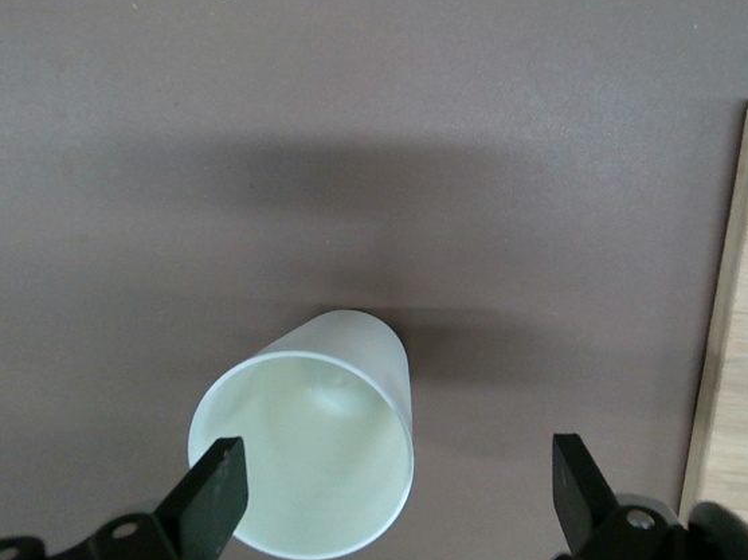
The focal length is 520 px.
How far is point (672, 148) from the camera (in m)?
0.22
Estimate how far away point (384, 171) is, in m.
0.23
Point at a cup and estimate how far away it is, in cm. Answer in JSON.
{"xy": [317, 406], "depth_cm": 24.5}
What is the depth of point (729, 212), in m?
0.23
